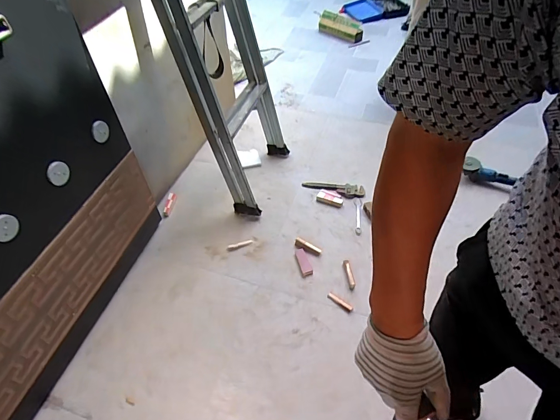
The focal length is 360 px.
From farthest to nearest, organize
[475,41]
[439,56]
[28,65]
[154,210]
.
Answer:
[154,210]
[28,65]
[439,56]
[475,41]

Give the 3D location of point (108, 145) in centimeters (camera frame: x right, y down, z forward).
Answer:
(-55.7, -20.8, 115.5)

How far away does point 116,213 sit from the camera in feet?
4.087

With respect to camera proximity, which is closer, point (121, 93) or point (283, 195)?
point (121, 93)

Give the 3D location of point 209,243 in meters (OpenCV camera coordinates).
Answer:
(-0.296, 0.139, 1.502)

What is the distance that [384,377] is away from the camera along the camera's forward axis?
0.421 meters

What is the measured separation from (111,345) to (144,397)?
8.57 inches

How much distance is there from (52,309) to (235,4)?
1195 mm

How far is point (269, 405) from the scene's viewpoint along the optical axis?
3.643ft

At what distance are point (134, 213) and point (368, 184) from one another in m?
1.051

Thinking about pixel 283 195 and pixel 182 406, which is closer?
pixel 182 406

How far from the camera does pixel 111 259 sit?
1.262 meters

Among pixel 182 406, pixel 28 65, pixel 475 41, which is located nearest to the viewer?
pixel 475 41

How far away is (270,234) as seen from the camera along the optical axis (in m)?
1.521

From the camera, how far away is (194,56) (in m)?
1.127

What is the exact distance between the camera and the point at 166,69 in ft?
4.845

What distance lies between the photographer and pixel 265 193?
1659mm

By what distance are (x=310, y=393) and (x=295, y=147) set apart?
118.4 centimetres

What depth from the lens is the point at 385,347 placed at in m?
0.423

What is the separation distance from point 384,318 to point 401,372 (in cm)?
6.1

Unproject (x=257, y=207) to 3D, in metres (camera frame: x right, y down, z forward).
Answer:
(-0.100, -0.011, 1.581)

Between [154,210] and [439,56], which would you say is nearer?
[439,56]

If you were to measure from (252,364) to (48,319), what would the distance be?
63.6 cm
